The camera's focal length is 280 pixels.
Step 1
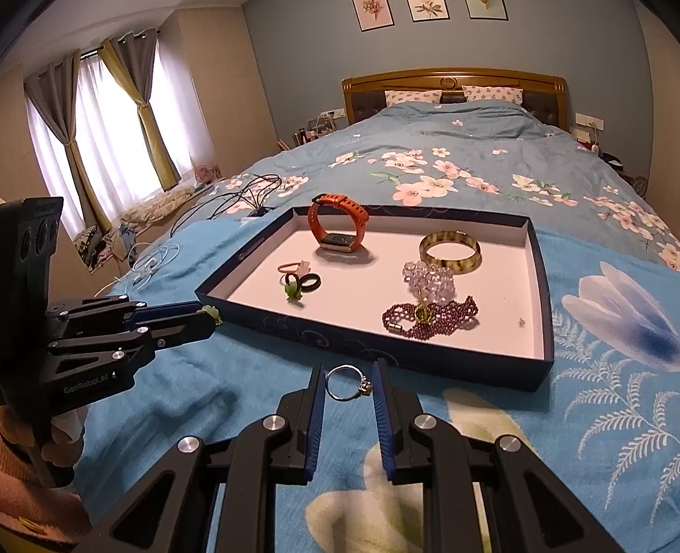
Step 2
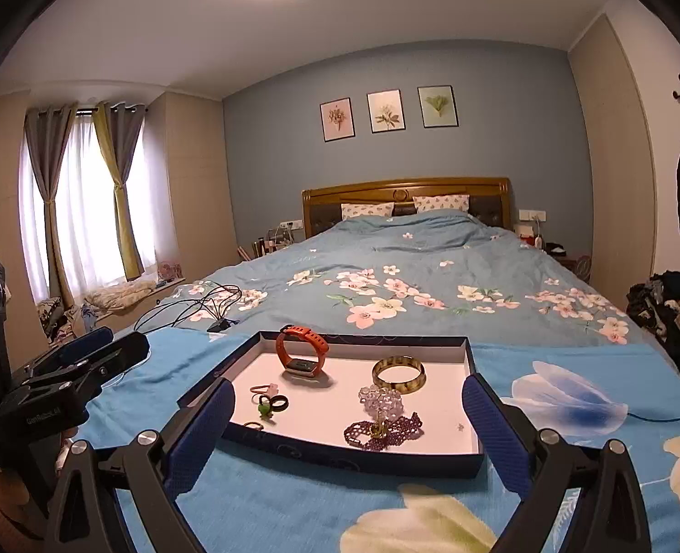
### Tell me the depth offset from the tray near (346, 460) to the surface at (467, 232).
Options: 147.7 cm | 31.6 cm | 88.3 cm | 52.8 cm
147.7 cm

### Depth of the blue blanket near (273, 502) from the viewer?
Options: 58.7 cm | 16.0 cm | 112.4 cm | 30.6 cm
16.0 cm

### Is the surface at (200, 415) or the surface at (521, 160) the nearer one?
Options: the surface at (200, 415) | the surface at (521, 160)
the surface at (200, 415)

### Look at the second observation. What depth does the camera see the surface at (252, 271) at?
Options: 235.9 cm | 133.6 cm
133.6 cm

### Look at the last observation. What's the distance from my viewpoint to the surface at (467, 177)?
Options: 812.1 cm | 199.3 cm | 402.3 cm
199.3 cm

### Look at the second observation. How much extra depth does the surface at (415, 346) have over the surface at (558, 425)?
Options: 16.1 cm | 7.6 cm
16.1 cm

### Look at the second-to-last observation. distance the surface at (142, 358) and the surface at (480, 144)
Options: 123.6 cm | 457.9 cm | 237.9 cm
123.6 cm

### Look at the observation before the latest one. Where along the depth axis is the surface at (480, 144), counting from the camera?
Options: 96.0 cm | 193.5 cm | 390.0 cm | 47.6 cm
96.0 cm

